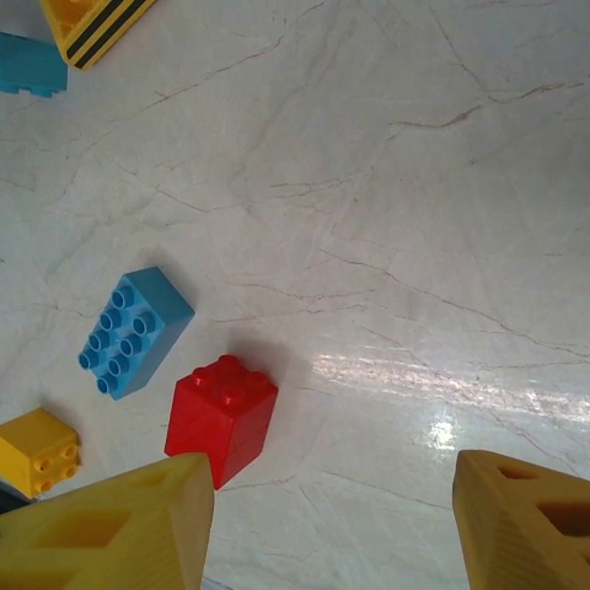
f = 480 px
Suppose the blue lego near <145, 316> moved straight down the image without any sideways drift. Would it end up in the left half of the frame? yes
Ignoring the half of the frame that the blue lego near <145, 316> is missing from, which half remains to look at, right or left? left
